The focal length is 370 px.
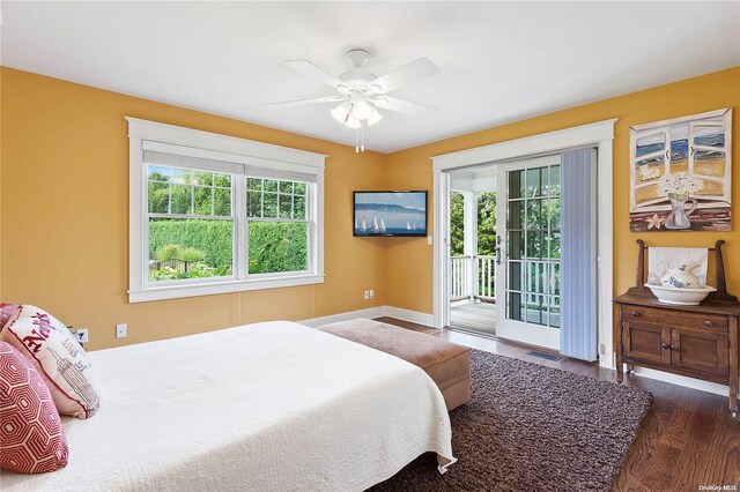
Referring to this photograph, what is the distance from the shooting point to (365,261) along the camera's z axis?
536cm

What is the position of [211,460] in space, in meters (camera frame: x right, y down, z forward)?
(-0.49, 0.66, 1.14)

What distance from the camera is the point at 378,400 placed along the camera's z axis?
63.6 inches

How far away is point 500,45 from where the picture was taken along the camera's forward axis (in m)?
2.47

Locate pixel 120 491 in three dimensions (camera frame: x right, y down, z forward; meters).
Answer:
(-0.67, 0.66, 0.99)

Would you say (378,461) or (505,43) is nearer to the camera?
(378,461)

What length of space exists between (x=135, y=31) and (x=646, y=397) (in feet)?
14.0

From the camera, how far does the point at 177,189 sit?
3709 millimetres

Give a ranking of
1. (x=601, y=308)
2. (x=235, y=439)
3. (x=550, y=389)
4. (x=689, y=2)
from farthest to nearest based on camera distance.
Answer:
(x=601, y=308)
(x=550, y=389)
(x=689, y=2)
(x=235, y=439)

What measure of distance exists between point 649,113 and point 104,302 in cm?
497

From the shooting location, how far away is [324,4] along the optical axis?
2.02 m

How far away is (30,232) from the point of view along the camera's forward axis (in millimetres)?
2875

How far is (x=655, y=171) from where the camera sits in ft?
10.1

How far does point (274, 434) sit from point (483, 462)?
1.25 meters

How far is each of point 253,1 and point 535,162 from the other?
10.4 ft

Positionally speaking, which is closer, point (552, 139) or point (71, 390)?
point (71, 390)

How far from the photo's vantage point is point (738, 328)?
7.97 feet

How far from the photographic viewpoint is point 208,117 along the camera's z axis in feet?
12.6

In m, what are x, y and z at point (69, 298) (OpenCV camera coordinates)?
(-2.49, 0.44, 3.06)

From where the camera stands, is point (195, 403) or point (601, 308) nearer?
point (195, 403)

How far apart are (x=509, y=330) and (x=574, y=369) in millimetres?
992

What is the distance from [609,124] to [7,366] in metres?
4.17

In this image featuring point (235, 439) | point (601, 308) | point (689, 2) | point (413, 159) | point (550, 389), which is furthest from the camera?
point (413, 159)
